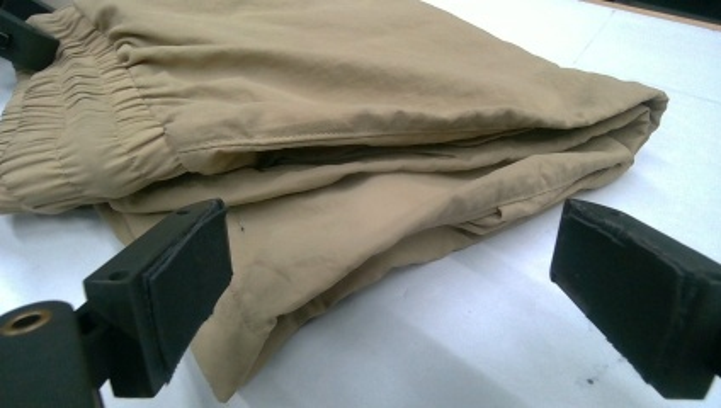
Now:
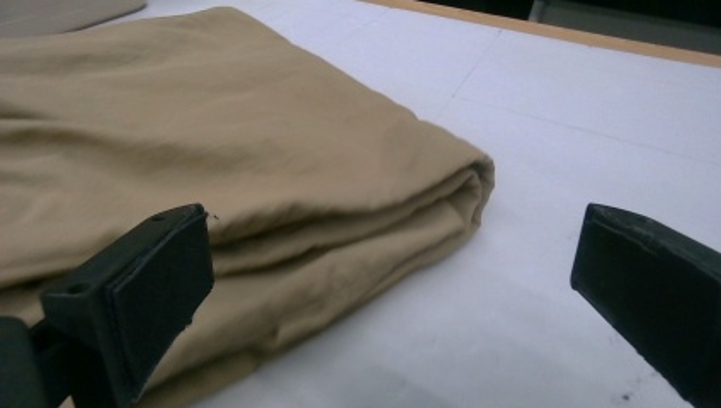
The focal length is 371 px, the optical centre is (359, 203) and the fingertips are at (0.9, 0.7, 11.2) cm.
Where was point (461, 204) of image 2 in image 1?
[623, 140]
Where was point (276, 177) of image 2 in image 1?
[441, 98]
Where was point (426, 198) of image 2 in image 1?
[602, 127]
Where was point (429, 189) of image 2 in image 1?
[611, 118]
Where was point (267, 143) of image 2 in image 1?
[429, 70]
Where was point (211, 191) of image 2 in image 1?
[381, 104]
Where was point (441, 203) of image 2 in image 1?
[608, 135]
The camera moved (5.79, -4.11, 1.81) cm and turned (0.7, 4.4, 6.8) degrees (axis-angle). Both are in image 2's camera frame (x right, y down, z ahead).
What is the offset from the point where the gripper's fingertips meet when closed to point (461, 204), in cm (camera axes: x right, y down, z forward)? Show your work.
Match in image 1: (623, 140)
Lens distortion: small
Corrected for the turn = (623, 140) rotated by (-0.7, -4.4, -6.8) degrees = (573, 120)
Shift in x = 573 - 461 = 112 px
Pixels from centre = 573 - 359 = 214 px
Depth = (focal length · move right - pixels from centre · move ahead) / shift = (371 · 5.79 - 214 · 1.81) / 112 = (2148.09 - 387.34) / 112 = 1760.75 / 112 = 15.7 cm
Right of the camera = (x - centre x) · depth / focal length = (461 - 359) · 15.7 / 371 = 4.3 cm
Down from the camera = (y - centre y) · depth / focal length = (204 - 203) · 15.7 / 371 = 0.0 cm
Offset = (right, down, depth) - fingertips = (4.3, 0.0, 15.7) - (0.9, 0.7, 11.2) = (3.4, -0.7, 4.5) cm
Would the fingertips close on that exact spot? no
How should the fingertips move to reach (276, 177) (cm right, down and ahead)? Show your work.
Match in image 1: (441, 98)
Lens distortion: small
Corrected for the turn = (441, 98) rotated by (-0.7, -4.4, -6.8) degrees = (399, 97)
Shift in x = 399 - 276 = 123 px
Pixels from centre = 399 - 359 = 40 px
Depth = (focal length · move right - pixels from centre · move ahead) / shift = (371 · 5.79 - 40 · 1.81) / 123 = (2148.09 - 72.4) / 123 = 2075.69 / 123 = 16.9 cm
Right of the camera = (x - centre x) · depth / focal length = (276 - 359) · 16.9 / 371 = -3.8 cm
Down from the camera = (y - centre y) · depth / focal length = (177 - 203) · 16.9 / 371 = -1.2 cm
Offset = (right, down, depth) - fingertips = (-3.8, -1.2, 16.9) - (0.9, 0.7, 11.2) = (-4.7, -1.9, 5.7) cm
Would the fingertips close on that exact spot? no
